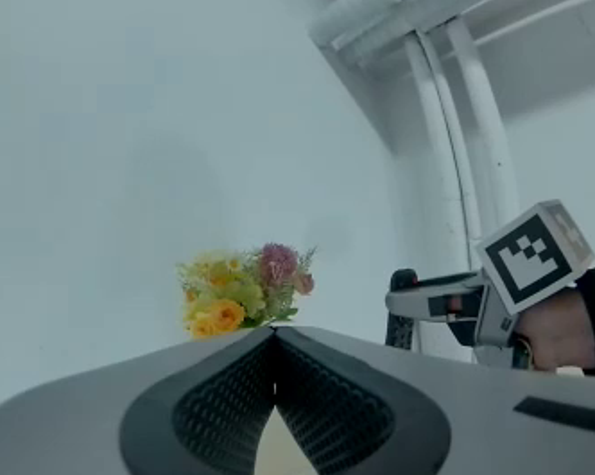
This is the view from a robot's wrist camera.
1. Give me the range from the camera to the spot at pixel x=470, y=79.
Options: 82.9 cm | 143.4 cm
82.9 cm
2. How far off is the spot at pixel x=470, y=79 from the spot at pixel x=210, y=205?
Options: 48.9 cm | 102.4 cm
102.4 cm
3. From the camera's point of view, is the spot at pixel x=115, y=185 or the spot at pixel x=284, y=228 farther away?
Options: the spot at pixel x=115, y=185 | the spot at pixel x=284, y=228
the spot at pixel x=284, y=228
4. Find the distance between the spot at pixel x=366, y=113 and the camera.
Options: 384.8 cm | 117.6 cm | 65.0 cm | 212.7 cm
117.6 cm
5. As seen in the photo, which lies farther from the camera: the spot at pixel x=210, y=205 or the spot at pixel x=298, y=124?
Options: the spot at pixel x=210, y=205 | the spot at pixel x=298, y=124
the spot at pixel x=298, y=124
